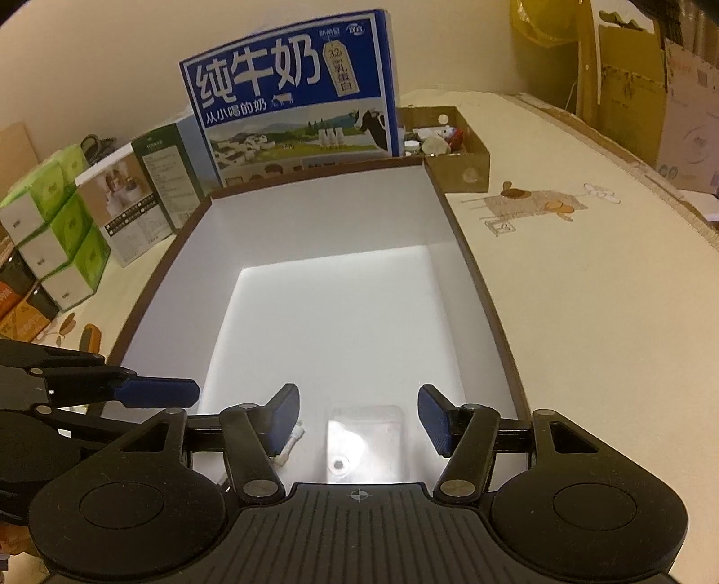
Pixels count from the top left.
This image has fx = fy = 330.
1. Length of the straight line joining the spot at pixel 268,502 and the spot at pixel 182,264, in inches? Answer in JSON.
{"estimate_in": 11.3}
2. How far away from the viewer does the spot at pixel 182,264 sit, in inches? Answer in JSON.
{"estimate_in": 11.3}
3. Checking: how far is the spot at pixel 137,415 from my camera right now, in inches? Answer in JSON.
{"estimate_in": 7.3}
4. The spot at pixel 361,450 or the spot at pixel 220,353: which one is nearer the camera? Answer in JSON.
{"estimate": "spot at pixel 361,450"}
